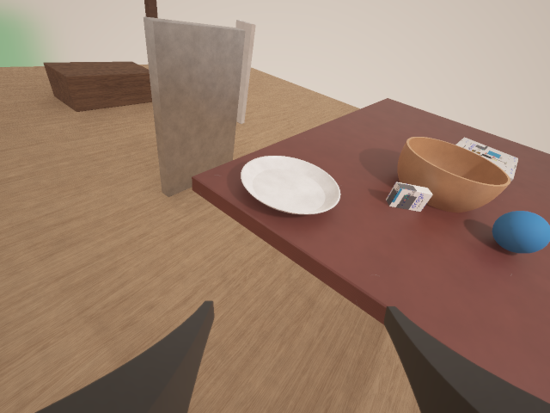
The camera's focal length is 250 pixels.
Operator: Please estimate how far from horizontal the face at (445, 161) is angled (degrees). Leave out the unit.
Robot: 77
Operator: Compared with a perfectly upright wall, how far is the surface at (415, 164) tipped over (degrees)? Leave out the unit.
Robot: 3
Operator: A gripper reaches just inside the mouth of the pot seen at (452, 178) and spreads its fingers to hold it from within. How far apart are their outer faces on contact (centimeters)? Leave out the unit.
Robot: 17.6
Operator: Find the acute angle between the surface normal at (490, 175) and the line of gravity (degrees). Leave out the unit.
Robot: 86
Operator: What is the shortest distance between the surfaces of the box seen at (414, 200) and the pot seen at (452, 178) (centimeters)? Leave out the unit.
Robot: 0.8
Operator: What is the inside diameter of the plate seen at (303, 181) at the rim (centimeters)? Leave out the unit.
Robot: 15.9
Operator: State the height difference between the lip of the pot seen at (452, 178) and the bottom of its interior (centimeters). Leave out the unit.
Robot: 7.3
